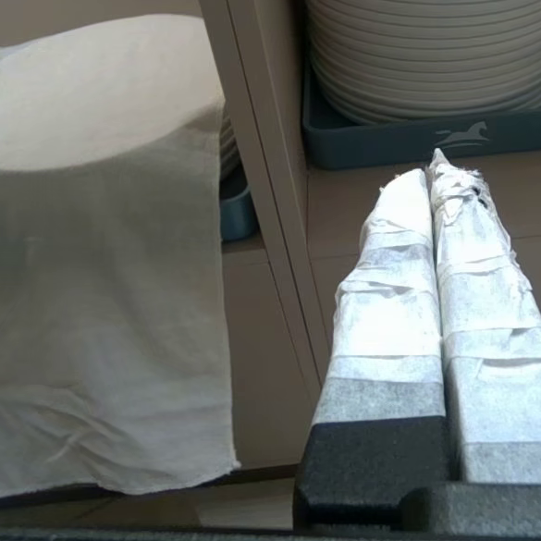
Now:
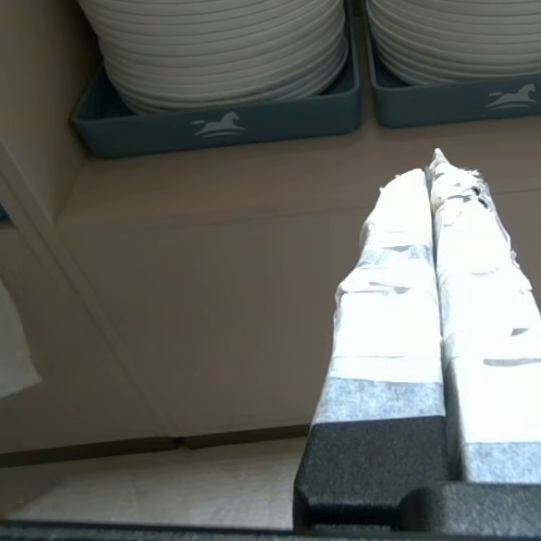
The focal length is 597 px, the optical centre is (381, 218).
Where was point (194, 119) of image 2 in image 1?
[434, 130]
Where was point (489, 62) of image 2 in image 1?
out of view
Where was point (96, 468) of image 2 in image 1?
[254, 499]
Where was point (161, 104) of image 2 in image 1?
[395, 114]
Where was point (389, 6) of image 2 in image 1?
out of view
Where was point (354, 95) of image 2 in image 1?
out of view
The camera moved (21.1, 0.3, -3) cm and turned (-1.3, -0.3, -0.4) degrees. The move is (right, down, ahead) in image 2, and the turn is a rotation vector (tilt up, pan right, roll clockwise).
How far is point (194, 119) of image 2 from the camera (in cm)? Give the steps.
Same point in image 1: (434, 130)
Lens distortion: small
With the camera's turn undone = (434, 130) rotated by (1.3, 0.3, 0.4) degrees = (438, 116)
Parallax in x = 438 - 194 = 244 px
Pixels from centre = 438 - 381 = 57 px
Depth = (focal length × move right - pixels from centre × move ahead) / parallax = (597 × 21.1 - 57 × (-3)) / 244 = (12596.7 - (-171)) / 244 = 12767.7 / 244 = 52.3 cm
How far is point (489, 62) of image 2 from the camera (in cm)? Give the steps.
Same point in image 1: out of view, so can't triangulate
Depth ≈ 51.4 cm
